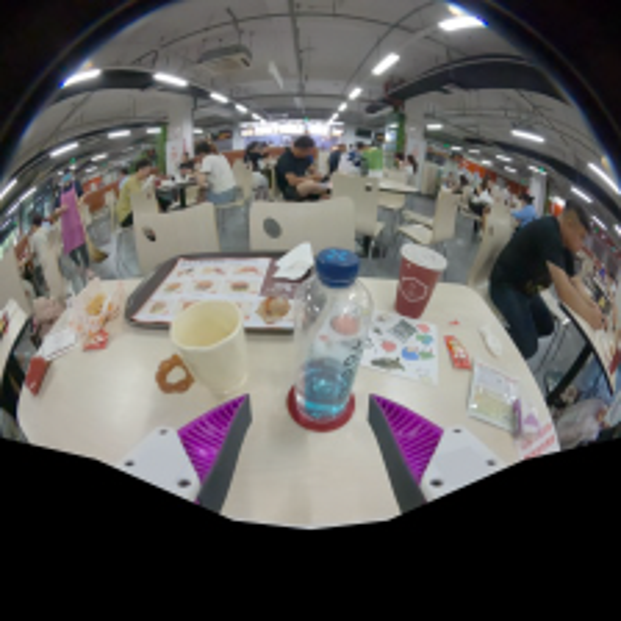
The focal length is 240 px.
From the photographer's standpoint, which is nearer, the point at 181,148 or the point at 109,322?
the point at 109,322

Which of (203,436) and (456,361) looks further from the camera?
(456,361)

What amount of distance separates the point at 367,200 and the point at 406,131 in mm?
5331

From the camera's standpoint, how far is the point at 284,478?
22.0cm

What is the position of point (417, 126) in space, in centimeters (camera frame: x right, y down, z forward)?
(276.7, -481.4, 447.9)

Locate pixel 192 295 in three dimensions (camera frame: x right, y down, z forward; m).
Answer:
(-0.253, -0.030, 0.471)

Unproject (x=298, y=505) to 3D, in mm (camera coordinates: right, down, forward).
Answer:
(-15, 210, 193)

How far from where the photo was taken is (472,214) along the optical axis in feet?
10.506

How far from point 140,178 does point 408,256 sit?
9.780 ft

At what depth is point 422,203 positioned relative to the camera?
4752mm

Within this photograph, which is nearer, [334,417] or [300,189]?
[334,417]

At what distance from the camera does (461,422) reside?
0.269 meters

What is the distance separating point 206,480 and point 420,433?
93mm

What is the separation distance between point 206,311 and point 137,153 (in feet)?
24.289

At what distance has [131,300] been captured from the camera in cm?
42.7

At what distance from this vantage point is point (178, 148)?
15.253 feet

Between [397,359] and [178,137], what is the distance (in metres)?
7.289

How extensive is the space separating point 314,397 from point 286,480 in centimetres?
11.6

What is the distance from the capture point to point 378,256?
2.415 metres

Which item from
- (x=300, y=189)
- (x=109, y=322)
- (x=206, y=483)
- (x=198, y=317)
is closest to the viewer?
(x=206, y=483)

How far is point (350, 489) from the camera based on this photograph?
0.210 metres

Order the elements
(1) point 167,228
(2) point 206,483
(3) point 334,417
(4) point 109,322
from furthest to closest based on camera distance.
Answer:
(1) point 167,228 > (4) point 109,322 > (3) point 334,417 > (2) point 206,483

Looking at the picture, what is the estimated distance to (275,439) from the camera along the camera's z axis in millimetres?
261
